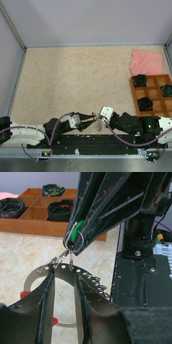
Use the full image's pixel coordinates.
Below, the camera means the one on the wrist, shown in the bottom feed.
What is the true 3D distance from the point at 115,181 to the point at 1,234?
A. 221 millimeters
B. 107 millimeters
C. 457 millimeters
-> C
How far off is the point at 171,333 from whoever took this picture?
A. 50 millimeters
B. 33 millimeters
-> B
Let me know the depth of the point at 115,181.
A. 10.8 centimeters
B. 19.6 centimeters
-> A
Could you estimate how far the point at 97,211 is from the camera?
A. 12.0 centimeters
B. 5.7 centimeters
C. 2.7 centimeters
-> A
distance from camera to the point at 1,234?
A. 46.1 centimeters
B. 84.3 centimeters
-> A
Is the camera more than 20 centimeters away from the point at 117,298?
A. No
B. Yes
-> B
